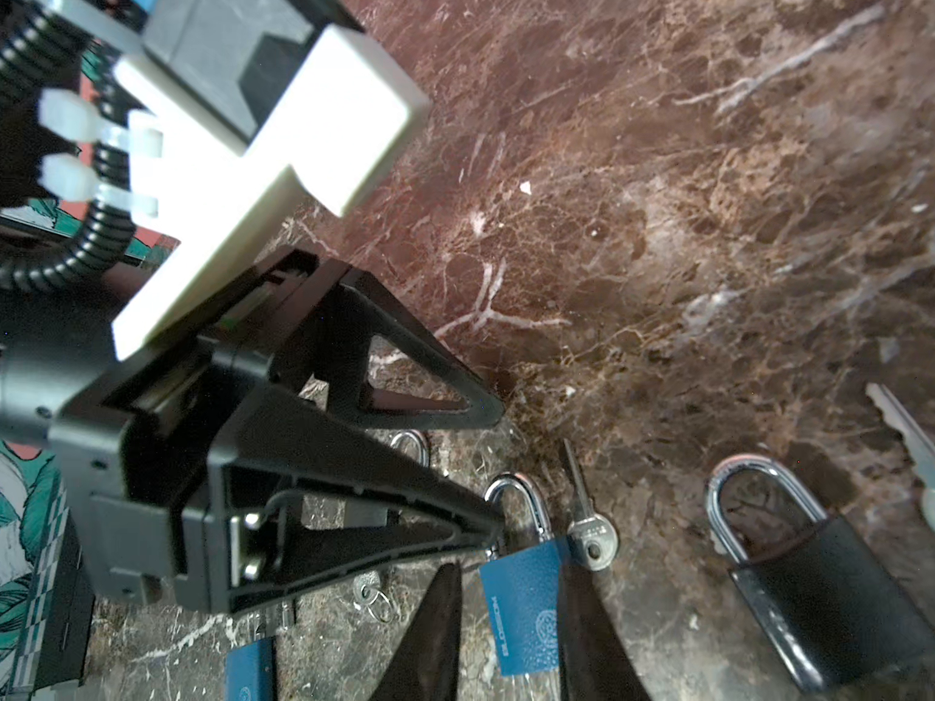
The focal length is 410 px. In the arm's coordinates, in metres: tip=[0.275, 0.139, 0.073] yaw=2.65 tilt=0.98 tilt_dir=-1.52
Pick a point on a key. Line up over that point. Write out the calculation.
Key: at (592, 532)
Going straight down, the gripper lands at: (606, 554)
Error right in the picture ~ -0.005 m
Error up in the picture ~ 0.007 m
Picture right, in the arm's axes = (cos(yaw), sin(yaw)) = (cos(2.65), sin(2.65)) = (-0.882, 0.472)
Picture up, in the arm's axes = (-sin(yaw), cos(yaw)) = (-0.472, -0.882)
Move = error right * picture right + error up * picture up = -0.005 * (-0.882, 0.472) + 0.007 * (-0.472, -0.882) = (0.001, -0.009) m
New position = tip + move = (0.275, 0.139) + (0.001, -0.009) = (0.276, 0.130) m
Length of the move = sqrt(0.001**2 + (-0.009)**2) = 0.009 m
Lined up already (within 0.02 m)? 0.009 < 0.02, so yes
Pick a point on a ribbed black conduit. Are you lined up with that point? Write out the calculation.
Ribbed black conduit: at (33, 45)
Going straight down, the gripper lands at: (606, 554)
Error right in the picture ~ -0.048 m
Error up in the picture ~ 0.099 m
Picture right, in the arm's axes = (cos(yaw), sin(yaw)) = (cos(2.65), sin(2.65)) = (-0.882, 0.472)
Picture up, in the arm's axes = (-sin(yaw), cos(yaw)) = (-0.472, -0.882)
Move = error right * picture right + error up * picture up = -0.048 * (-0.882, 0.472) + 0.099 * (-0.472, -0.882) = (-0.004, -0.110) m
New position = tip + move = (0.275, 0.139) + (-0.004, -0.110) = (0.271, 0.029) m
Length of the move = sqrt((-0.004)**2 + (-0.110)**2) = 0.110 m
Lined up (within 0.02 m)? 0.110 >= 0.02, so no
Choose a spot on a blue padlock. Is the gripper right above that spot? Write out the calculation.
Blue padlock: at (519, 577)
Going straight down, the gripper lands at: (606, 554)
Error right in the picture ~ -0.028 m
Error up in the picture ~ -0.007 m
Picture right, in the arm's axes = (cos(yaw), sin(yaw)) = (cos(2.65), sin(2.65)) = (-0.882, 0.472)
Picture up, in the arm's axes = (-sin(yaw), cos(yaw)) = (-0.472, -0.882)
Move = error right * picture right + error up * picture up = -0.028 * (-0.882, 0.472) + (-0.007) * (-0.472, -0.882) = (0.028, -0.007) m
New position = tip + move = (0.275, 0.139) + (0.028, -0.007) = (0.303, 0.132) m
Length of the move = sqrt(0.028**2 + (-0.007)**2) = 0.029 m
Lined up (within 0.02 m)? 0.029 >= 0.02, so no
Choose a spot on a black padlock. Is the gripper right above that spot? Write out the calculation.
Black padlock: at (844, 623)
Going straight down, the gripper lands at: (606, 554)
Error right in the picture ~ 0.062 m
Error up in the picture ~ -0.009 m
Picture right, in the arm's axes = (cos(yaw), sin(yaw)) = (cos(2.65), sin(2.65)) = (-0.882, 0.472)
Picture up, in the arm's axes = (-sin(yaw), cos(yaw)) = (-0.472, -0.882)
Move = error right * picture right + error up * picture up = 0.062 * (-0.882, 0.472) + (-0.009) * (-0.472, -0.882) = (-0.050, 0.037) m
New position = tip + move = (0.275, 0.139) + (-0.050, 0.037) = (0.225, 0.176) m
Length of the move = sqrt((-0.050)**2 + 0.037**2) = 0.062 m
Lined up (within 0.02 m)? 0.062 >= 0.02, so no
